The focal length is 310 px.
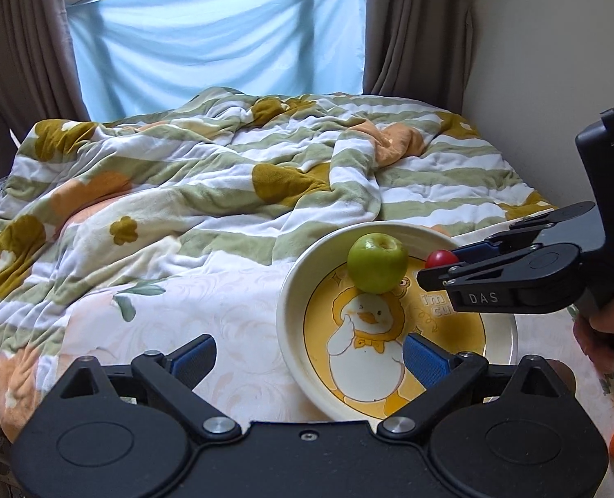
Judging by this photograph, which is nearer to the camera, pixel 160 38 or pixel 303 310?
pixel 303 310

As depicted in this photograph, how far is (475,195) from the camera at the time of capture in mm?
658

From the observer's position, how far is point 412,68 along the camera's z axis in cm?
109.4

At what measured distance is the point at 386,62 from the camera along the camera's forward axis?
1.075 metres

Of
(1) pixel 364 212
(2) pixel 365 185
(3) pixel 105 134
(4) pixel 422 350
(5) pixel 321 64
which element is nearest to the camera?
(4) pixel 422 350

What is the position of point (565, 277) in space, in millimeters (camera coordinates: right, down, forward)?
(118, 11, 102)

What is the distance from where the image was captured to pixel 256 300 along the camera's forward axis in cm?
26.4

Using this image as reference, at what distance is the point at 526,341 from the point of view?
22.5 centimetres

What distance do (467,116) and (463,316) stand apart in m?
1.213

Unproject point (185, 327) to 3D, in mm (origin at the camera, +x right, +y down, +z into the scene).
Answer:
(-106, 68, 245)

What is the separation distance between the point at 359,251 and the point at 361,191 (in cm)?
35.0

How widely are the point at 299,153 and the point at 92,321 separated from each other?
0.638 metres

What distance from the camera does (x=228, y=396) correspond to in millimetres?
204

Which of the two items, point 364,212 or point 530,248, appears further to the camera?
point 364,212

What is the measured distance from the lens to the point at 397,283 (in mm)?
245

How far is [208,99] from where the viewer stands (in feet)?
3.228

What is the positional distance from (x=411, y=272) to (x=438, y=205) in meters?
0.411

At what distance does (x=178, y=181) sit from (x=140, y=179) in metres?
0.121

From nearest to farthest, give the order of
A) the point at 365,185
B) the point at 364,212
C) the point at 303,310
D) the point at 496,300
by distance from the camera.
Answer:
the point at 496,300
the point at 303,310
the point at 364,212
the point at 365,185

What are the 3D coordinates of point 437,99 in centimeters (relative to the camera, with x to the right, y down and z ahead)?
(59.1, -69.5, 118.8)

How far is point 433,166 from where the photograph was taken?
74.7cm

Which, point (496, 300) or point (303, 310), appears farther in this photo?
point (303, 310)

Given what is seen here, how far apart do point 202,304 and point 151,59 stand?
1.294 metres
